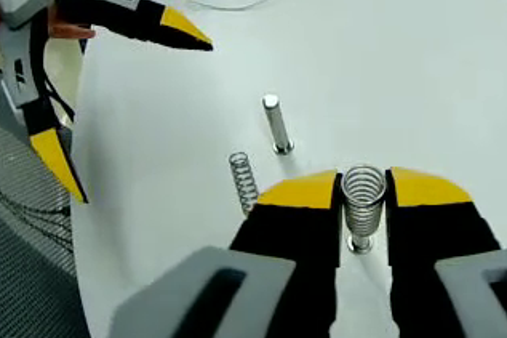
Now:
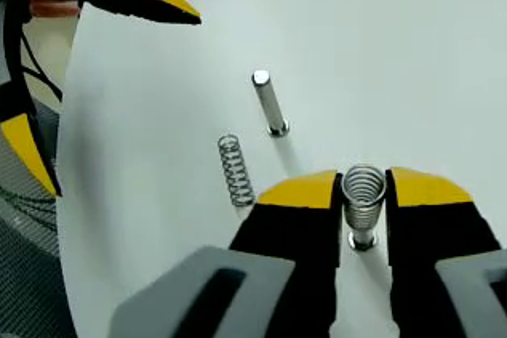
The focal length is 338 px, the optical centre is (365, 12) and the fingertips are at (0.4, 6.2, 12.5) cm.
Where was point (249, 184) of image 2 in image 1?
[258, 195]
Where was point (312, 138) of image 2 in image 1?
[315, 155]
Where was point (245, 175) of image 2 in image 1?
[254, 187]
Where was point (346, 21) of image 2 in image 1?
[344, 50]
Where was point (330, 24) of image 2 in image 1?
[329, 53]
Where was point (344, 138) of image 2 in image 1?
[344, 155]
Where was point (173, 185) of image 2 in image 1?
[186, 197]
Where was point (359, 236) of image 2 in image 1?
[357, 240]
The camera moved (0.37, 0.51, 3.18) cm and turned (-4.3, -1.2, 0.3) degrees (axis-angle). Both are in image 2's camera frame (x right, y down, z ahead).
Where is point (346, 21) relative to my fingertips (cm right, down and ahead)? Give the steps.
Same point in image 1: (344, 50)
Lens distortion: small
Without the rotation = (344, 50) rotated by (4.3, 1.2, -0.3) degrees = (351, 25)
Parallax in x = 351 - 346 = 5 px, too small to triangulate
Estimated depth ≈ 33.4 cm
Right of the camera = (x - centre x) × depth / focal length = (346 - 365) × 33.4 / 338 = -1.9 cm
Down from the camera = (y - centre y) × depth / focal length = (21 - 12) × 33.4 / 338 = 0.9 cm
Offset = (right, down, depth) - fingertips = (-1.9, 0.9, 33.4) - (0.4, 6.2, 12.5) = (-2.3, -5.3, 20.9) cm
Between the fingers? no
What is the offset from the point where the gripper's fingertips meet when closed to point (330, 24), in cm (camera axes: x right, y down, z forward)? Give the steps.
Same point in image 1: (329, 53)
Lens distortion: small
Without the rotation = (329, 53) rotated by (4.3, 1.2, -0.3) degrees = (336, 28)
Parallax in x = 336 - 330 = 6 px, too small to triangulate
Estimated depth ≈ 33.1 cm
Right of the camera = (x - centre x) × depth / focal length = (330 - 365) × 33.1 / 338 = -3.4 cm
Down from the camera = (y - centre y) × depth / focal length = (24 - 12) × 33.1 / 338 = 1.2 cm
Offset = (right, down, depth) - fingertips = (-3.4, 1.2, 33.1) - (0.4, 6.2, 12.5) = (-3.8, -5.0, 20.6) cm
Between the fingers? no
